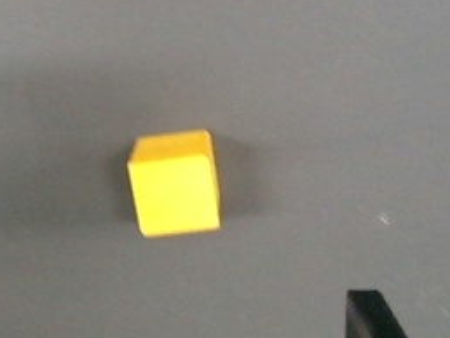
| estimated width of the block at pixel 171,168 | 5.3 cm. |
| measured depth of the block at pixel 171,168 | 41.9 cm. |
